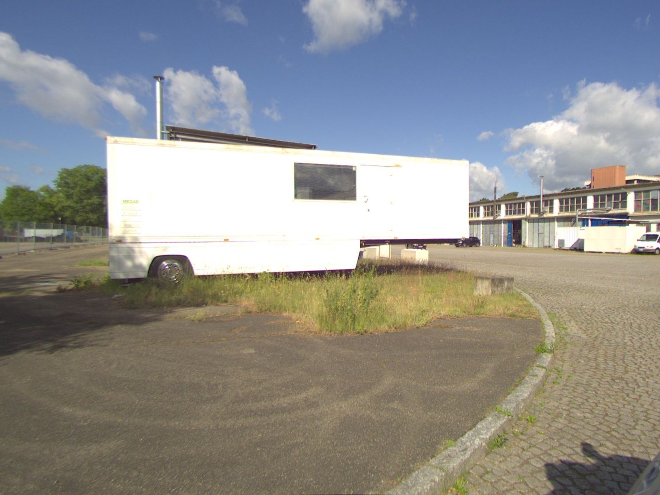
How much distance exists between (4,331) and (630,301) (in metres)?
12.5

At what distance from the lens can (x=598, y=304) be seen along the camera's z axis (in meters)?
9.11

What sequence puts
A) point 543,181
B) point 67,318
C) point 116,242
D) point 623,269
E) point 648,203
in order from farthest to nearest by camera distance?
point 543,181, point 648,203, point 623,269, point 116,242, point 67,318

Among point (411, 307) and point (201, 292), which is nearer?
point (411, 307)

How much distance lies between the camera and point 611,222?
47.7m

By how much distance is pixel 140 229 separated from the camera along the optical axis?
33.4 ft

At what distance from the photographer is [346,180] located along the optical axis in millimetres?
14372

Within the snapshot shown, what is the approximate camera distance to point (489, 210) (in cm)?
6694

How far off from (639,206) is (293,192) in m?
47.8

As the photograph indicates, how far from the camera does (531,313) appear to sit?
24.9 feet

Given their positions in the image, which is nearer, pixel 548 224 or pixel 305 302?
pixel 305 302

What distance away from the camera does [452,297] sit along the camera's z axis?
8.28 meters

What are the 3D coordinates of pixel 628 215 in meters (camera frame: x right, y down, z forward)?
(34.54, -3.49, 45.74)

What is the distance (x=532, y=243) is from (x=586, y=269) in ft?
138

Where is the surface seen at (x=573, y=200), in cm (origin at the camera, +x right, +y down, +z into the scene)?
(3211, -594, 5245)

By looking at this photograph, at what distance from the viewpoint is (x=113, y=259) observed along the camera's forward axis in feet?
32.8

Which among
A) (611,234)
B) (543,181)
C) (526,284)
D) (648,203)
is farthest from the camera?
(543,181)

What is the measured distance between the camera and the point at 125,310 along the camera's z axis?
7.98 metres

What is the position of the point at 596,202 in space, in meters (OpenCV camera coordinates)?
(33.36, -5.43, 49.61)

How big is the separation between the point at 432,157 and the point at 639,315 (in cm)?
688

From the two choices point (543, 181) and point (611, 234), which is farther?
point (543, 181)

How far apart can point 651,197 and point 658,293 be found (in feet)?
137

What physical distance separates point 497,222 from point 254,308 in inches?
2533
